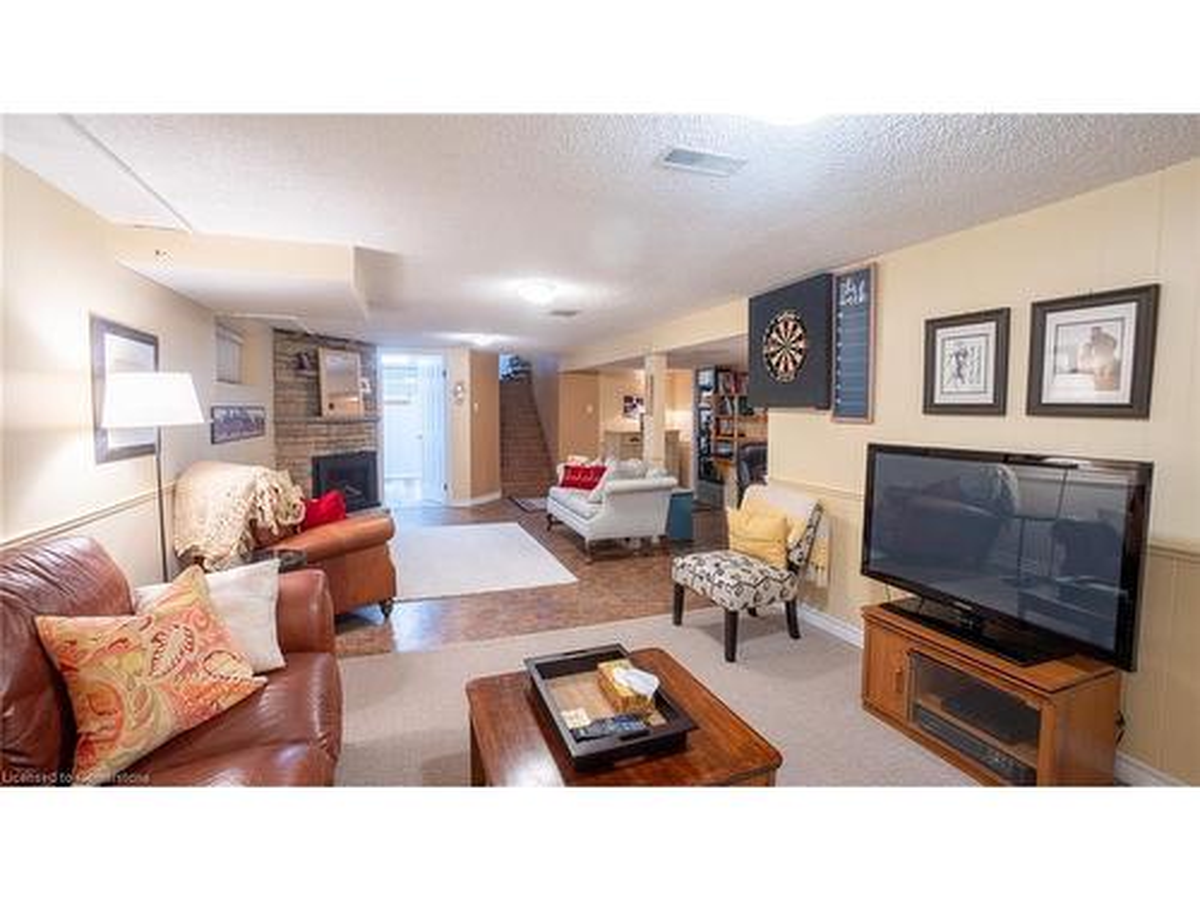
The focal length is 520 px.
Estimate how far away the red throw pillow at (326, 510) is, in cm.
332.6
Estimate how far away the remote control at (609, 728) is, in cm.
140.1
